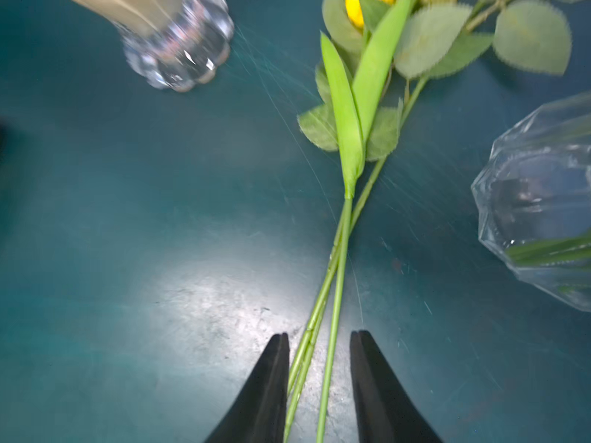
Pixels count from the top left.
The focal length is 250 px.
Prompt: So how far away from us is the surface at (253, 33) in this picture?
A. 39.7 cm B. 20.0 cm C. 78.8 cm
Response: B

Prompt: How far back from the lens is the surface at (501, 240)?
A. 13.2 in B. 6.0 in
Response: B

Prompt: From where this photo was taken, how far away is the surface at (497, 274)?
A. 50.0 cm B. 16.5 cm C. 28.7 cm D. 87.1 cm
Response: B

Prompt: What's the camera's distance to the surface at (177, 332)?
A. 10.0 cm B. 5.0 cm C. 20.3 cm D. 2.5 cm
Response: C

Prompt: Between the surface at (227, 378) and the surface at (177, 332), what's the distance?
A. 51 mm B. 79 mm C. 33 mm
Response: A

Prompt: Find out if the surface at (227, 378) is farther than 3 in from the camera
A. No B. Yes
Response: B

